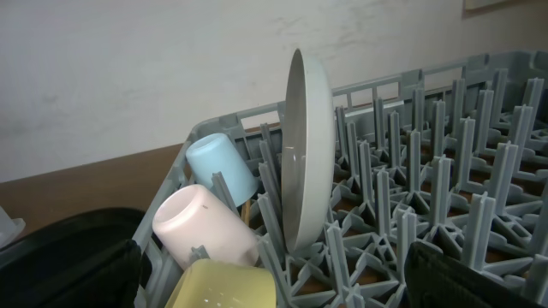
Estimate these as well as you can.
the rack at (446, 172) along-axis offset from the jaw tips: 14.5 cm
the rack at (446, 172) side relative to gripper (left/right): Right
